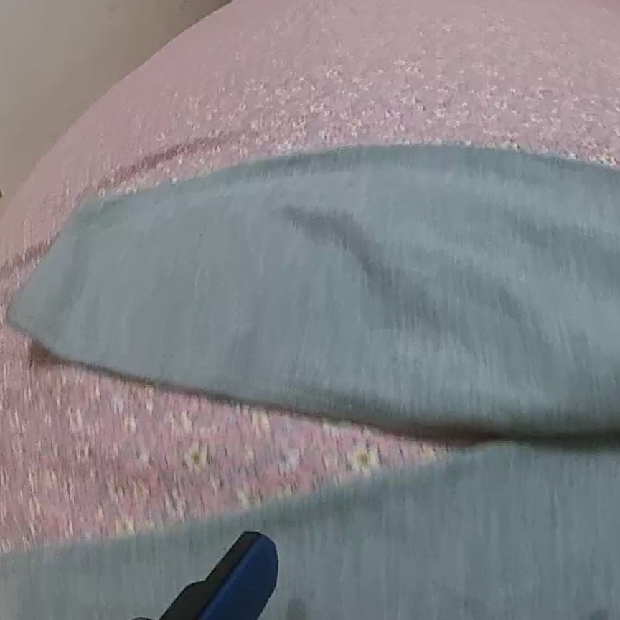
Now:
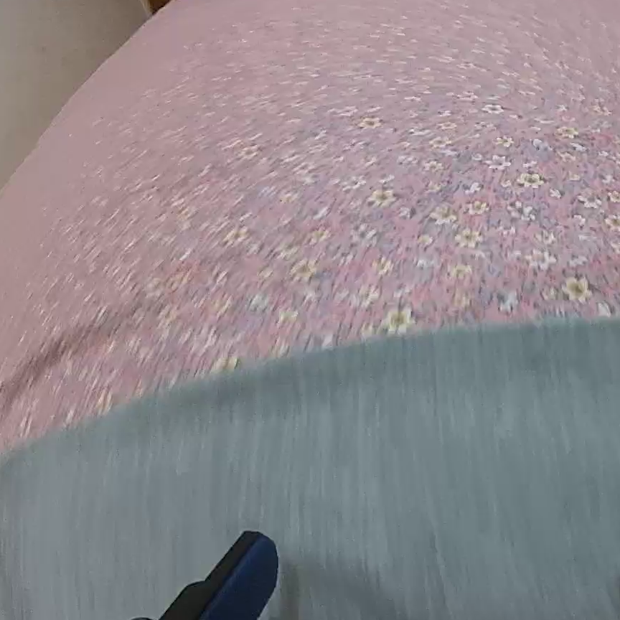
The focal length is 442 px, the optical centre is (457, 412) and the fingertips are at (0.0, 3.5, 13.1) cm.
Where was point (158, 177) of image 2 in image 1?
[266, 79]
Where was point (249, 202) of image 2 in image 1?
[328, 95]
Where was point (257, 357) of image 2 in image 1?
[315, 151]
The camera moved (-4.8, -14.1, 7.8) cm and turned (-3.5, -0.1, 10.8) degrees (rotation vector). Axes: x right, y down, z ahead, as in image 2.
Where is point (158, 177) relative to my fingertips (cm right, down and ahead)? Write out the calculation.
Same point in image 1: (266, 79)
Lens distortion: too large to triangulate
Depth by eye ≈ 19.7 cm
Right of the camera ≈ -18.4 cm
Down from the camera ≈ -14.5 cm
From the fingertips = (right, down, depth) - fingertips = (-18.4, -14.5, 19.7) - (0.0, 3.5, 13.1) = (-18.4, -18.0, 6.6) cm
Between the fingers? no
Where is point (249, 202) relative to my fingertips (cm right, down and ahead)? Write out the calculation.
Same point in image 1: (328, 95)
Lens distortion: too large to triangulate
Depth by eye ≈ 18.0 cm
Right of the camera ≈ -10.1 cm
Down from the camera ≈ -10.2 cm
From the fingertips = (right, down, depth) - fingertips = (-10.1, -10.2, 18.0) - (0.0, 3.5, 13.1) = (-10.1, -13.7, 4.9) cm
Between the fingers? no
